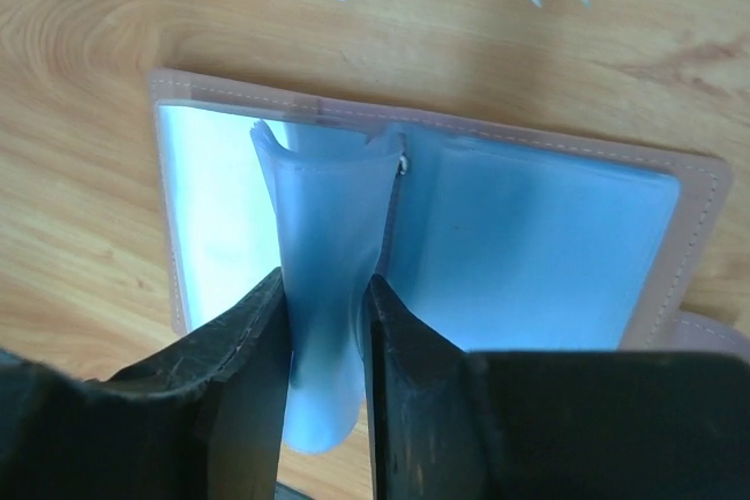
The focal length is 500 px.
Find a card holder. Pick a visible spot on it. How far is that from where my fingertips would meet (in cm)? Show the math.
Where the fingertips would meet: pixel (327, 280), depth ≈ 14.9 cm
Card holder: pixel (530, 231), depth ≈ 13.3 cm
Forward = object depth - fingertip depth = 13.3 - 14.9 = -1.6 cm
Right of the fingertips ≈ 5.5 cm
Down from the fingertips ≈ -1.5 cm
Total distance = √(forward² + right² + down²) = √((-1.6)² + 5.5² + (-1.5)²) = 5.9 cm
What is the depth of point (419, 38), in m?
0.128
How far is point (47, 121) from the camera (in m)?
0.186
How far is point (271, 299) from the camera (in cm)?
11.9
